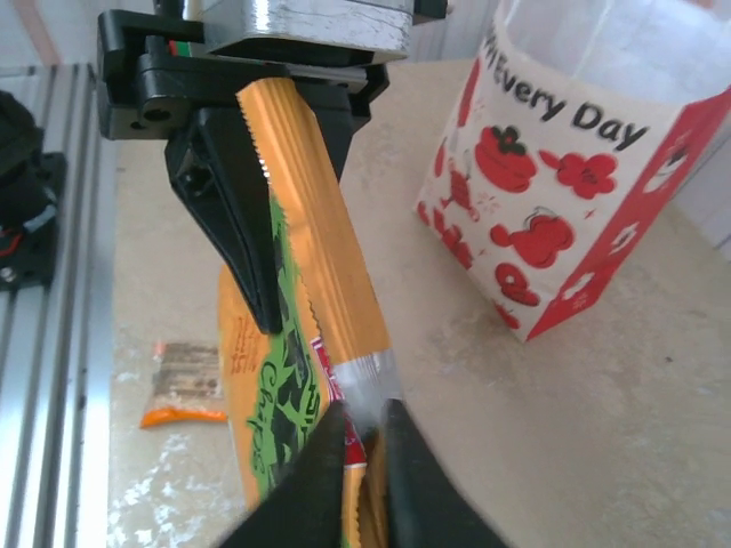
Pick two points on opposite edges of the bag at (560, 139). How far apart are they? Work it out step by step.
True span ≈ 27.3 cm
Endpoints: (470, 277), (635, 25)
Apparent span = √((635 - 470)² + (277 - 25)²) = 301 px
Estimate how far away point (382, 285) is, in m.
0.485
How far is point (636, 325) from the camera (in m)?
0.482
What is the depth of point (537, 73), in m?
0.281
